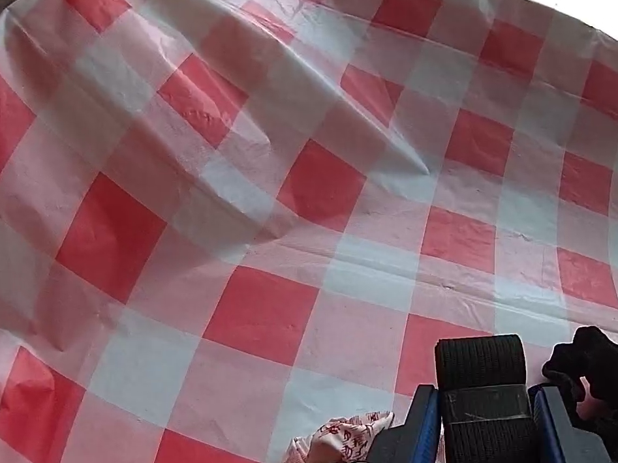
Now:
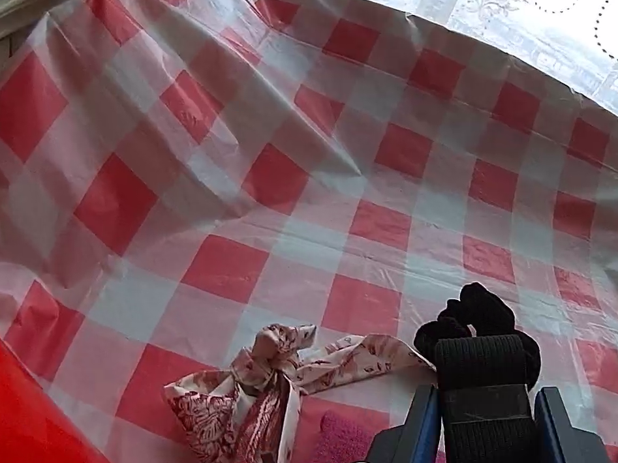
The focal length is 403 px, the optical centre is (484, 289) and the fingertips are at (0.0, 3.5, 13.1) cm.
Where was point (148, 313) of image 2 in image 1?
[164, 384]
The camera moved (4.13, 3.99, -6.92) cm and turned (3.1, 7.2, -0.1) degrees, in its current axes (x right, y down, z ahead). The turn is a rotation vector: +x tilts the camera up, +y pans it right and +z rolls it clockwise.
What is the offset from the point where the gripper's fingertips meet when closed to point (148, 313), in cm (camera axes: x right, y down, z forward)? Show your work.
In image 1: (164, 384)
Lens distortion: too large to triangulate
Estimated depth ≈ 19.7 cm
Right of the camera ≈ -22.2 cm
Down from the camera ≈ 1.6 cm
Offset = (right, down, depth) - fingertips = (-22.2, 1.6, 19.7) - (0.0, 3.5, 13.1) = (-22.2, -1.9, 6.6) cm
Between the fingers? no
